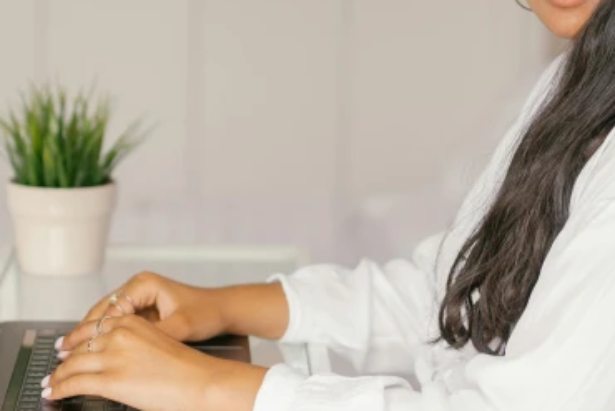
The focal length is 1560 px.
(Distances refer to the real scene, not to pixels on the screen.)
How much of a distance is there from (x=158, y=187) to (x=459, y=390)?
2.59 metres

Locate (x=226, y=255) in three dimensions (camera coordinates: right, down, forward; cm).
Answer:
(-12, 7, 235)

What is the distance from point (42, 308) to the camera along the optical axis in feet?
6.65

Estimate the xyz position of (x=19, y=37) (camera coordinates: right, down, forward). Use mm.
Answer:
(-711, -414, 3838)

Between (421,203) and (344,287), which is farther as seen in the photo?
(421,203)

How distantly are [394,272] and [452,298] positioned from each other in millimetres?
277

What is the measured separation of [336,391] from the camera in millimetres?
1446

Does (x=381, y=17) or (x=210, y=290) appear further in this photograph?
(x=381, y=17)

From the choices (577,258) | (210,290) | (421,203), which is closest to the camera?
(577,258)

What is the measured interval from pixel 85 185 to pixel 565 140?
2.94ft

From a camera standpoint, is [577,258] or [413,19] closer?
[577,258]

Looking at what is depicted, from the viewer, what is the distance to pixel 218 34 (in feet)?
12.8

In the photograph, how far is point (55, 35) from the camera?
3.85 meters

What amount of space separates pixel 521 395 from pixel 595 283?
0.12 metres

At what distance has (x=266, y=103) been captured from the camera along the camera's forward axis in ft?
12.9

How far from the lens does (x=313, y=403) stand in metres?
1.44

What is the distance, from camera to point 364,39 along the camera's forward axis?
3.92 meters

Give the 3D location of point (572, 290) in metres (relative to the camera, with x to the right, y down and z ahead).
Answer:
(0.23, 0.07, 1.37)

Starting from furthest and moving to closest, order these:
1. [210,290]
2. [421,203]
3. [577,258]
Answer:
[421,203]
[210,290]
[577,258]

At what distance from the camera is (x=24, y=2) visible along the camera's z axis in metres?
3.82

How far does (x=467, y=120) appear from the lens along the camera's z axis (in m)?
3.95

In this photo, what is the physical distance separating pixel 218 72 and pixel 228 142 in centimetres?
18

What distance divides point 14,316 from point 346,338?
0.43 metres
